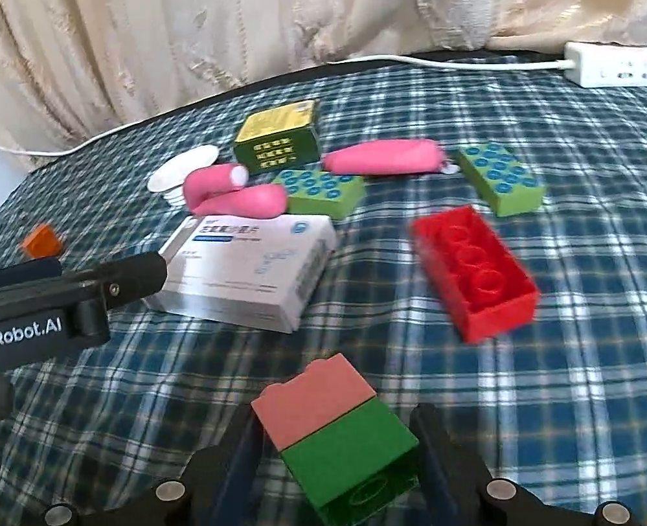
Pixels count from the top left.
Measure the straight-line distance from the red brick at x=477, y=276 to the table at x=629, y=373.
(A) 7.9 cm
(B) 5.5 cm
A
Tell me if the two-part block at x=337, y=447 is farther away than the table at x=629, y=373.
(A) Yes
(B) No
B
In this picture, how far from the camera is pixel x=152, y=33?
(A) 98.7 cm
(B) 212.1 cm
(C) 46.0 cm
C
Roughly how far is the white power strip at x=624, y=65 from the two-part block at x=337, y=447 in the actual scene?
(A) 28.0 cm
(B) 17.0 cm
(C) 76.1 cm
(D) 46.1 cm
D
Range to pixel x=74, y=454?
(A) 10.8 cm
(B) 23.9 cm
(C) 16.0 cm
C
